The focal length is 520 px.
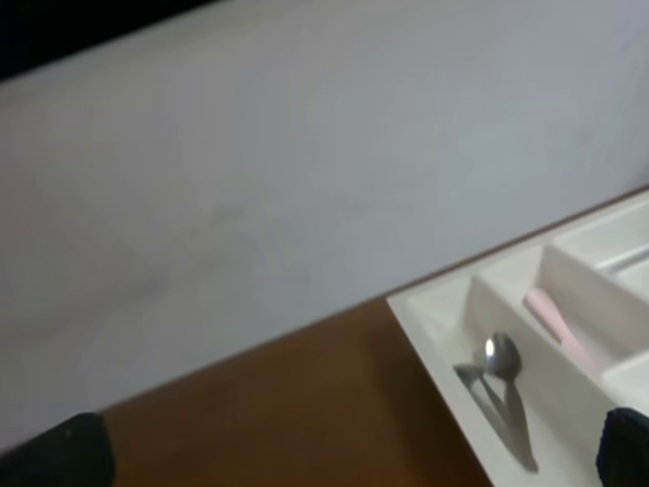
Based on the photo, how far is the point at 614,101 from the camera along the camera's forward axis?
63.7 centimetres

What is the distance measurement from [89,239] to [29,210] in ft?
0.224

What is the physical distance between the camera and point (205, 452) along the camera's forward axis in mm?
498

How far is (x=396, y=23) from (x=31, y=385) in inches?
24.01

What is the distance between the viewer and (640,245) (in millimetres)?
515

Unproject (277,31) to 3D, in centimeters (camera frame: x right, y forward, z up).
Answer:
(-5.0, 57.3, 23.2)

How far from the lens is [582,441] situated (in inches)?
13.21

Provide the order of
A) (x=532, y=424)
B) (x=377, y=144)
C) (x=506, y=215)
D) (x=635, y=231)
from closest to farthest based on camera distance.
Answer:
(x=532, y=424) → (x=635, y=231) → (x=377, y=144) → (x=506, y=215)

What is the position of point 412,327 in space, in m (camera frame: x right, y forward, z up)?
(0.082, 0.474, -0.077)

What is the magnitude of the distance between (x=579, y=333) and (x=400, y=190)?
276mm

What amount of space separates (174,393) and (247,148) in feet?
1.008

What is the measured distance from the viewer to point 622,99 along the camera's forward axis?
63.7 cm

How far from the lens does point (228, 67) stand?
22.74 inches

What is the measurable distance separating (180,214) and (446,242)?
329mm

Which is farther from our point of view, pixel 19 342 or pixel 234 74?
pixel 19 342

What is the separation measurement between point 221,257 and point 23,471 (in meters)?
0.564

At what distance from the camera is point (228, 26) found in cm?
56.7

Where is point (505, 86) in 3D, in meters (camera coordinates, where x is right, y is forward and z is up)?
(0.219, 0.616, 0.190)

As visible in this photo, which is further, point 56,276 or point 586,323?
point 56,276

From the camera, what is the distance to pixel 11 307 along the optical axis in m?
0.616

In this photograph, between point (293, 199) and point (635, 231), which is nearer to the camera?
point (635, 231)

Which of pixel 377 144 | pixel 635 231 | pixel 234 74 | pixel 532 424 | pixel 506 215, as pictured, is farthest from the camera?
pixel 506 215

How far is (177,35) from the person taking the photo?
564mm
